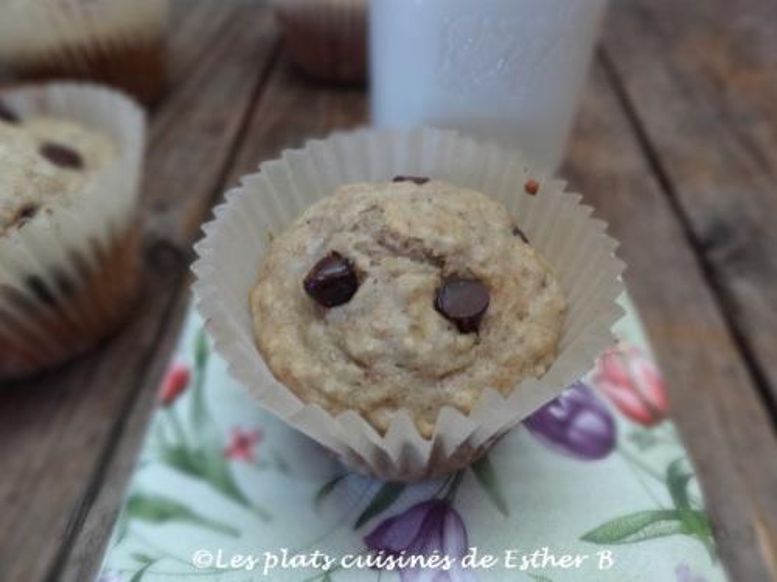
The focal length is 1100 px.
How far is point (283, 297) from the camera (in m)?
0.205
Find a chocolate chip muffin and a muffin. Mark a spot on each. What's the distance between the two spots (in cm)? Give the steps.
Chocolate chip muffin: pixel (406, 301), depth: about 19.6 cm
Muffin: pixel (404, 295), depth: about 19.6 cm
Offset in the image plane: about 0.1 cm
Depth offset = 19.6 - 19.6 = 0.0 cm
Total distance = sqrt(offset in the image plane^2 + depth offset^2) = sqrt(0.1^2 + 0.0^2) = 0.1 cm
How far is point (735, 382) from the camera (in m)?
0.247
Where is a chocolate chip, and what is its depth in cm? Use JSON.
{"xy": [331, 281], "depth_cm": 19.7}
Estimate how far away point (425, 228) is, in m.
0.202
